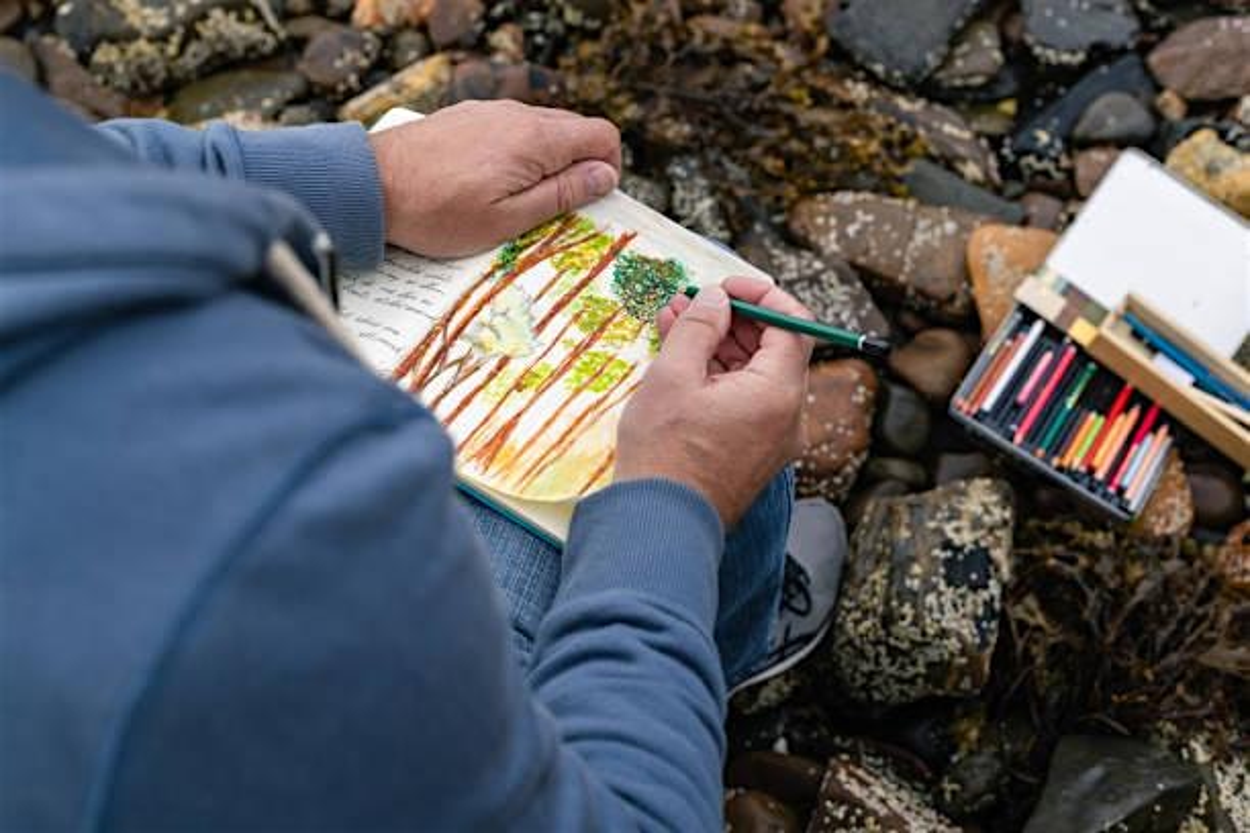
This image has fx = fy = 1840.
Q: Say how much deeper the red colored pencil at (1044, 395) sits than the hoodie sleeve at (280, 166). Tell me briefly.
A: It's 0.37 m farther away.
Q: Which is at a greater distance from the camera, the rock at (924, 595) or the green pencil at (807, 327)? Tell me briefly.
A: Farther: the rock
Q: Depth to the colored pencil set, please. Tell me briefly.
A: It's 1.61 m away.
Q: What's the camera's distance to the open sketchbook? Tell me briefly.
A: The camera is 1.26 m from the open sketchbook.
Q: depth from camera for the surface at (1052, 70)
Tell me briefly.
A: Looks like 1.86 m.
